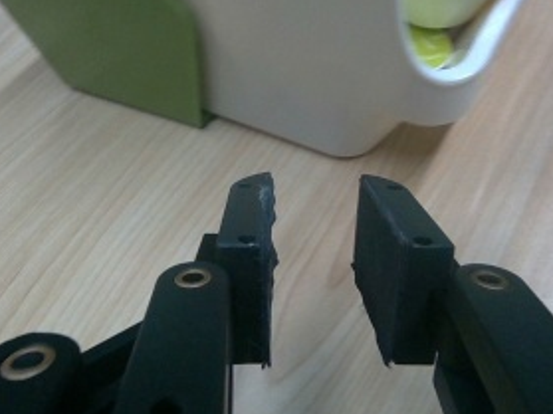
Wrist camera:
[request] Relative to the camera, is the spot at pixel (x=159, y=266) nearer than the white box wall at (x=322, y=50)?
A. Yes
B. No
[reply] B
